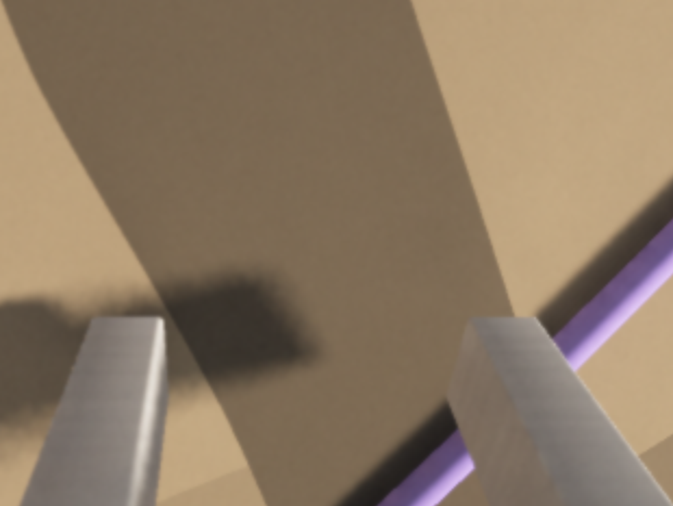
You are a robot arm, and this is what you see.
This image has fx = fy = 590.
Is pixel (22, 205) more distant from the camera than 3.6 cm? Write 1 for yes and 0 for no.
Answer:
1
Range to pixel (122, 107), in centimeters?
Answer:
7.6 cm
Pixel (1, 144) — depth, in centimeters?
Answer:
7.0 cm
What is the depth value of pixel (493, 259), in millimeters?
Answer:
104 mm
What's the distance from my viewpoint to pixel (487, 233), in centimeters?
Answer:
10.3 cm
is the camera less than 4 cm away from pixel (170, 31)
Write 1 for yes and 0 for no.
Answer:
0
